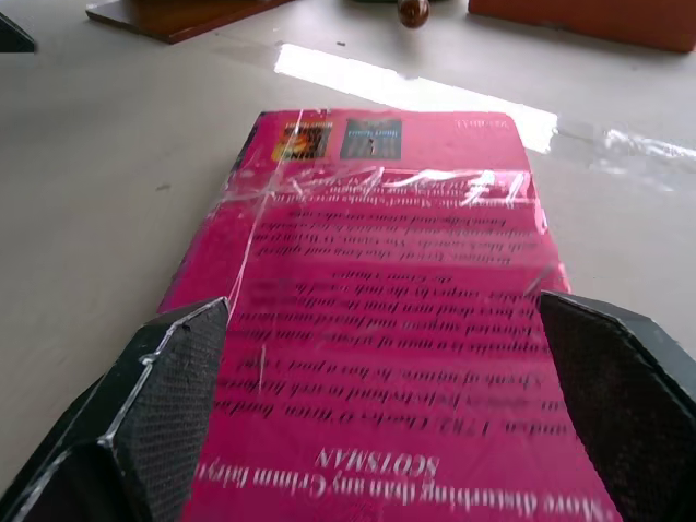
- From this vantage point, how far off is the surface at x=390, y=395 (centimeters)?
- Approximately 12.0 cm
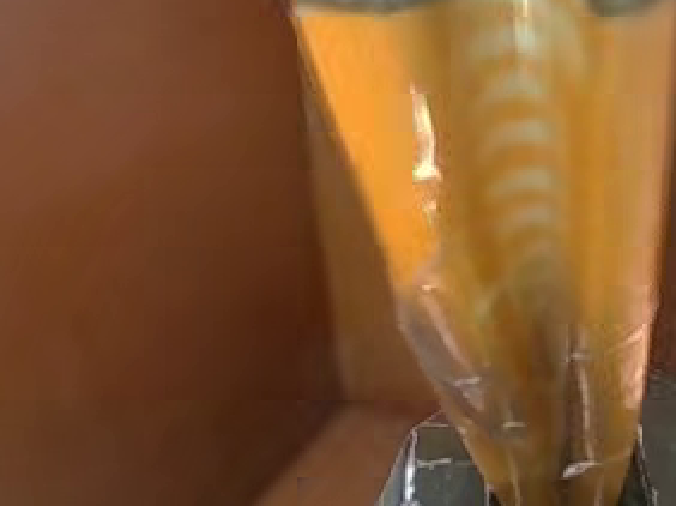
- From this vantage point, how far off is the surface at x=471, y=387 (centimeters)?
- Approximately 6.5 cm
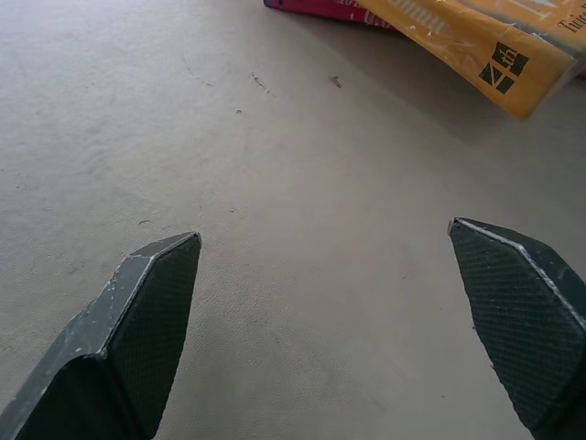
- From this vantage point, how far off is the surface at x=281, y=153 (centimeters)?
- Approximately 14.1 cm
